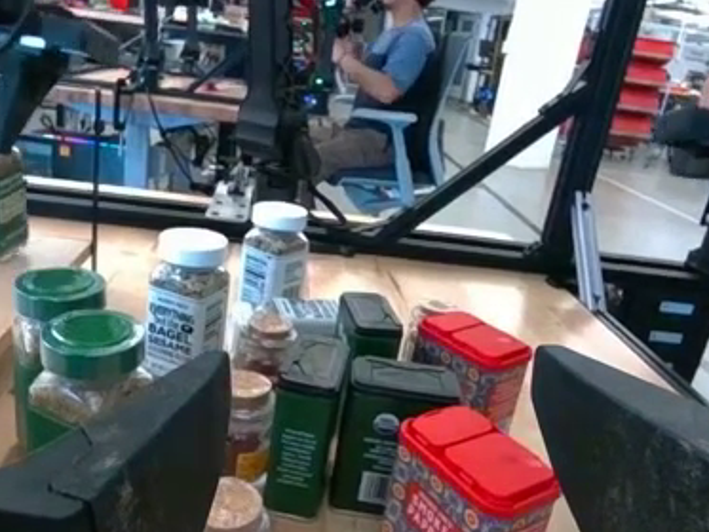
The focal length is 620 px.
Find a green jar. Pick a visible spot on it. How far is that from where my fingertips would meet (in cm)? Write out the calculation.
Where the fingertips would meet: at (376, 376), depth ≈ 11.0 cm
Green jar: at (94, 375), depth ≈ 26.2 cm
Ahead = object depth - fingertip depth = 26.2 - 11.0 = 15.2 cm
Right of the fingertips ≈ -10.6 cm
Down from the fingertips ≈ 2.6 cm
Total distance = √(ahead² + right² + down²) = √(15.2² + (-10.6)² + 2.6²) = 18.7 cm
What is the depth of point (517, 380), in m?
0.38
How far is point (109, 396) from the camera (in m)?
0.27
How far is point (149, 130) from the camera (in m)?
2.17
